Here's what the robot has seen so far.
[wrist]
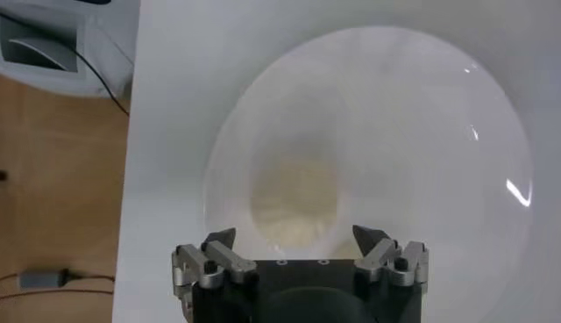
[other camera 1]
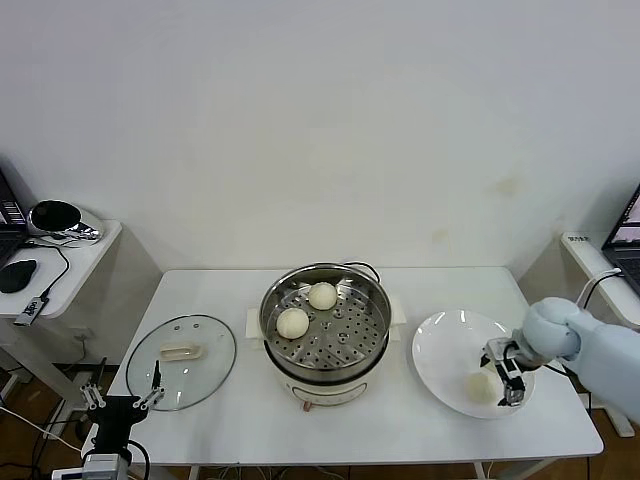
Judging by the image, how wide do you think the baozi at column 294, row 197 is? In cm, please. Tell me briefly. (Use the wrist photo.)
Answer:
Close to 8.1 centimeters.
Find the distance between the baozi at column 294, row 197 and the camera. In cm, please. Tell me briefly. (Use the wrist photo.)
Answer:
27.2 centimeters or so.
